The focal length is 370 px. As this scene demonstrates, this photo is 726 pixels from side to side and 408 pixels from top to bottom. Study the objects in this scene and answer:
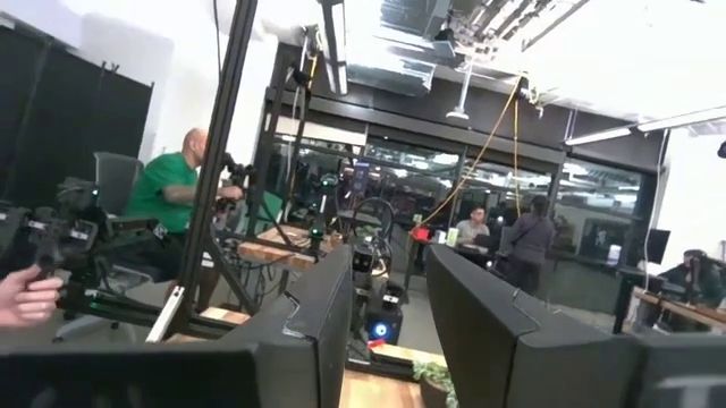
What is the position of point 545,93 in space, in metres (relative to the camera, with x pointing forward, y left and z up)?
(4.264, -2.129, 1.266)

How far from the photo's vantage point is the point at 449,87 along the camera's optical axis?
4.723 m

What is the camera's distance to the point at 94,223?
0.776 meters

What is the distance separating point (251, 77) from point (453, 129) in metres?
2.515

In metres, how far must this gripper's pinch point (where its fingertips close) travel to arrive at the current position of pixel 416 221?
4.652

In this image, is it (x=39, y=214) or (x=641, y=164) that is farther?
(x=641, y=164)

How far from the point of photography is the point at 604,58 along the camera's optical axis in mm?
3369

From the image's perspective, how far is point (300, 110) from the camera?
444.8 centimetres

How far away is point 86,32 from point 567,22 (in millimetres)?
3865

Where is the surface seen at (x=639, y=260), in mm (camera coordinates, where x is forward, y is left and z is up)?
(3977, -3016, -625)

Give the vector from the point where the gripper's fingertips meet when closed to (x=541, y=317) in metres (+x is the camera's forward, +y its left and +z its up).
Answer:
(-0.045, -0.021, -0.002)

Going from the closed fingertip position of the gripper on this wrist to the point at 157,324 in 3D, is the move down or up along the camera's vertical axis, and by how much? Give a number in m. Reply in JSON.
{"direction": "down", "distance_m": 0.237}

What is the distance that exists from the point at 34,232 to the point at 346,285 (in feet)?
2.611

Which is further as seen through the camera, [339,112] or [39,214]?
[339,112]

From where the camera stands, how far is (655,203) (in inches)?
179.52

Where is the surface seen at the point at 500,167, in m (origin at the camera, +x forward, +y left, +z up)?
(4.745, -1.789, 0.456)

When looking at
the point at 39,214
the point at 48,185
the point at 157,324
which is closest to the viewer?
the point at 39,214

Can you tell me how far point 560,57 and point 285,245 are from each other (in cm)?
320.2

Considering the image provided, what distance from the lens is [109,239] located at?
2.779 feet

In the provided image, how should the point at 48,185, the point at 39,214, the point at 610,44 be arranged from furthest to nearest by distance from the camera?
the point at 610,44
the point at 48,185
the point at 39,214

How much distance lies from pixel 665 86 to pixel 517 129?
150.9 centimetres

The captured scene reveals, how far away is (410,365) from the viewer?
2.899 feet

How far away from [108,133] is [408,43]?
276.4 cm

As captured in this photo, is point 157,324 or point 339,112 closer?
point 157,324

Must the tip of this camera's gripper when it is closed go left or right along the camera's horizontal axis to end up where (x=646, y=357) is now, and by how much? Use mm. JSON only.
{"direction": "right", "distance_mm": 18}

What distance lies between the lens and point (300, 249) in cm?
198.7

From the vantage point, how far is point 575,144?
4.700 meters
